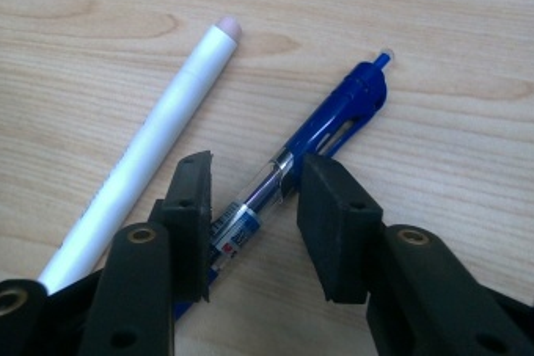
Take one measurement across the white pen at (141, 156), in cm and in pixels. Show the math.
True span ~ 1.3 cm
Edge pixels: (127, 146), (158, 167)
Apparent span = sqrt((158 - 127)**2 + (167 - 146)**2) = 37 px
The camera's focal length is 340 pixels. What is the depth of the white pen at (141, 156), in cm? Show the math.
Distance = focal length * true span / apparent span = 340 * 1.3 / 37 = 11.9 cm
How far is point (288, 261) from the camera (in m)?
0.11
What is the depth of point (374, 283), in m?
0.07
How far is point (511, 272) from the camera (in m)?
0.10
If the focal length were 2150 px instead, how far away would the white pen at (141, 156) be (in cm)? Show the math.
Distance = focal length * true span / apparent span = 2150 * 1.3 / 37 = 75.5 cm
